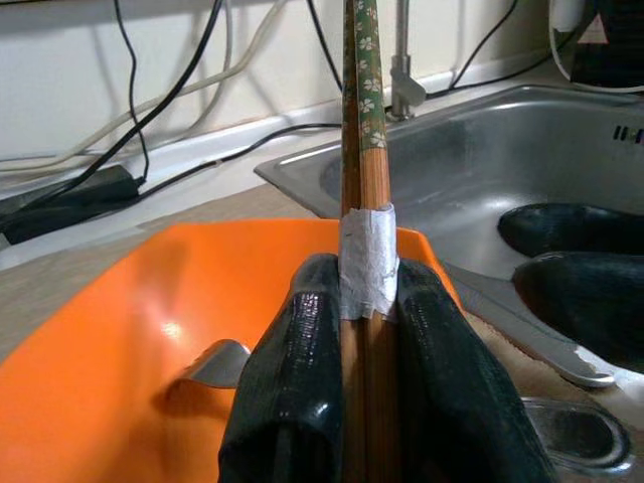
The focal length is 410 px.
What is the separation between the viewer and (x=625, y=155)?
0.592 m

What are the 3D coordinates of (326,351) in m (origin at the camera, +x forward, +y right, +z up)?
(0.066, 0.000, -0.018)

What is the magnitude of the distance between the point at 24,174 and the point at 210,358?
14.93 inches

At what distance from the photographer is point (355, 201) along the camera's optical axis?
0.303 ft

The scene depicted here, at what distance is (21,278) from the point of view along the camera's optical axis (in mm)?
344

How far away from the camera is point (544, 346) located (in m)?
0.219

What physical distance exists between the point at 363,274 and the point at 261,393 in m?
0.032

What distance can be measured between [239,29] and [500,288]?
434mm

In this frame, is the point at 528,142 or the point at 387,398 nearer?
the point at 387,398

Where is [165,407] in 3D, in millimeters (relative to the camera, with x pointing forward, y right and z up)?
(193, -78, -79)

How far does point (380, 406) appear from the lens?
70 mm

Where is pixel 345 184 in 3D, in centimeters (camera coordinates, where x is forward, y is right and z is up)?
(9.8, 0.4, 1.3)

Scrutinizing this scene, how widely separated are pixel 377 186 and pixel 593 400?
0.174m

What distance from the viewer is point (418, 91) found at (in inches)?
22.46

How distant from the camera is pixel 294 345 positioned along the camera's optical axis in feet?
0.216

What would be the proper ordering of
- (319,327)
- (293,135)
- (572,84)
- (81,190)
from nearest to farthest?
1. (319,327)
2. (81,190)
3. (293,135)
4. (572,84)

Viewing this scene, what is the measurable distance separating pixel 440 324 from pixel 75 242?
41.8cm

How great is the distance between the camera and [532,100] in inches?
25.71

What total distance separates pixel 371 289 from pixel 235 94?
51.3cm

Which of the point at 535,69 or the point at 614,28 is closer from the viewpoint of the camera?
the point at 614,28

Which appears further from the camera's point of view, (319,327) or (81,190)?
(81,190)

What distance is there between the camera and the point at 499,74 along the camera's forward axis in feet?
2.518

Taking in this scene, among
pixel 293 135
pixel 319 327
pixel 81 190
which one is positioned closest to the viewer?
pixel 319 327
